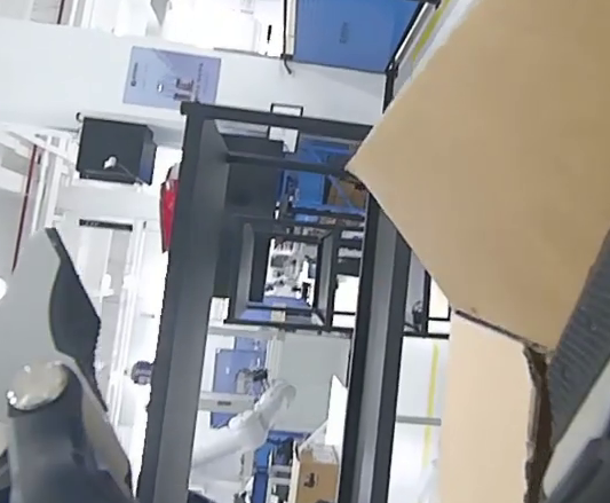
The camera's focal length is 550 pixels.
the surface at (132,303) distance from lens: 5.7 m
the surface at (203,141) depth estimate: 0.9 m
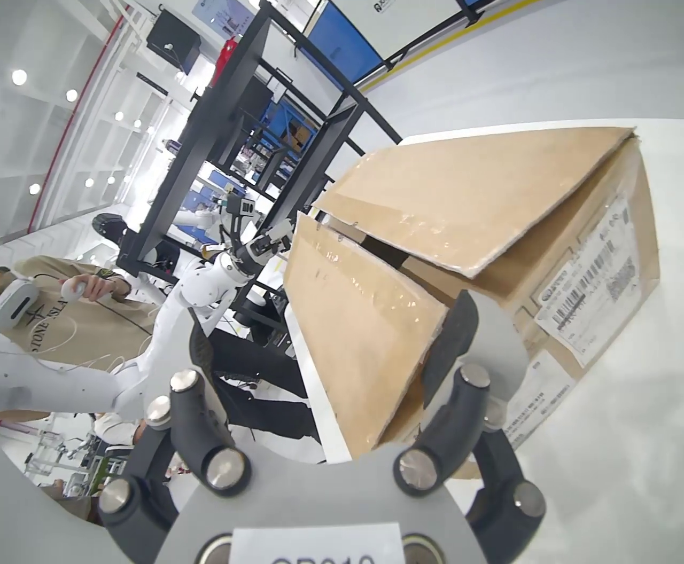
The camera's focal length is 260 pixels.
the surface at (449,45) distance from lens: 2.2 m
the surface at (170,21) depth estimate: 2.8 m
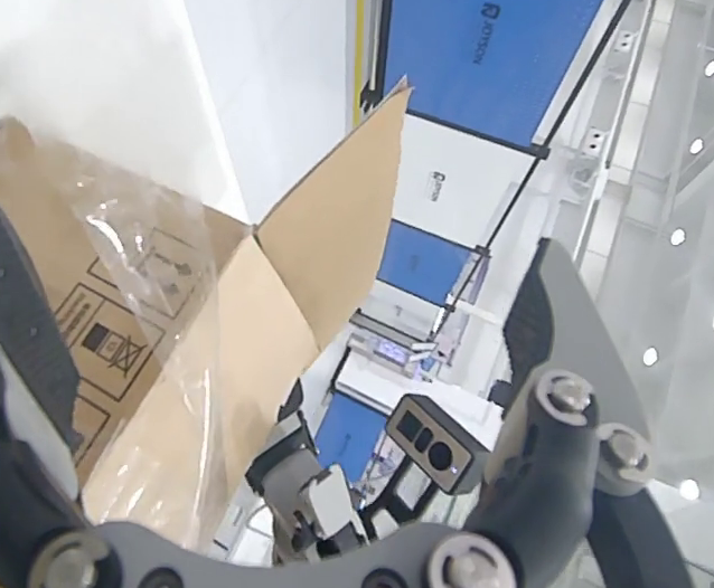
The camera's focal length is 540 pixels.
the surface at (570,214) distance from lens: 6.3 m
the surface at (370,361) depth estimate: 7.1 m
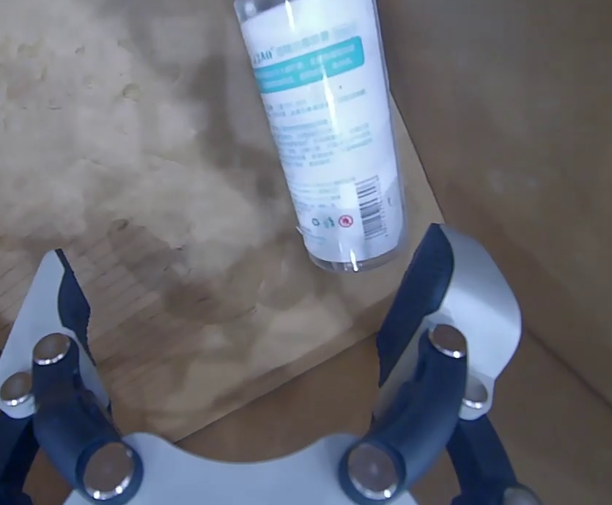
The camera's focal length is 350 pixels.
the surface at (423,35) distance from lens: 0.1 m
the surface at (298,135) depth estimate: 0.1 m
